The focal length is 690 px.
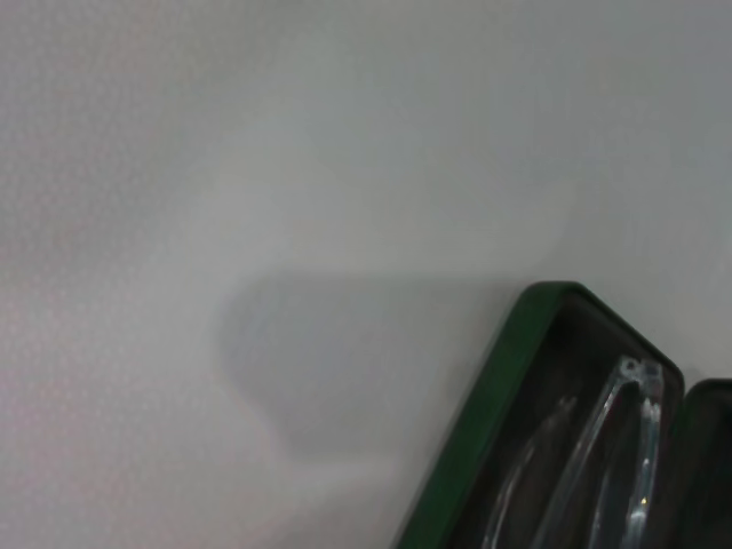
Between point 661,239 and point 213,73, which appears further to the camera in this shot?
point 661,239

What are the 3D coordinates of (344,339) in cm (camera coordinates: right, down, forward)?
(-0.8, 1.6, 17.8)

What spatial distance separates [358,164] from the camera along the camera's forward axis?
0.593 ft

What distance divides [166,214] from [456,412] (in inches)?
3.72

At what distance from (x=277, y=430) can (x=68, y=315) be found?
55mm

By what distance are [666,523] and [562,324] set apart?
2.59 inches

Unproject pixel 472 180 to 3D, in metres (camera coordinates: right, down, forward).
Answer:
(0.028, -0.027, 0.197)

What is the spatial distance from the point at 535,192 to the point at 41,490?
15.0 centimetres

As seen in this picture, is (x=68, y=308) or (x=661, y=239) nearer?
(x=68, y=308)

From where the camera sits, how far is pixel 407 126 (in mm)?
188

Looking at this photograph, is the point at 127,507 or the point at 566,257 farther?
the point at 566,257

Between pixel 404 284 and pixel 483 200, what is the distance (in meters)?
0.035

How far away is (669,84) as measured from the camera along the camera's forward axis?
0.234 metres

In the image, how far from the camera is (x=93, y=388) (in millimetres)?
151

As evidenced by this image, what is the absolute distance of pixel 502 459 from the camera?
0.621 ft

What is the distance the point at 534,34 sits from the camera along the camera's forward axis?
0.208 metres

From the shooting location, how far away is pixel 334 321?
17.7cm

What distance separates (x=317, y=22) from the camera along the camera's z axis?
0.176 m

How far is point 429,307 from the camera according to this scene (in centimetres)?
19.0

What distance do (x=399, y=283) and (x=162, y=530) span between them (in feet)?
0.271

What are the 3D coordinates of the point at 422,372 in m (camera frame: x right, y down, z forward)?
(0.013, 0.026, 0.189)
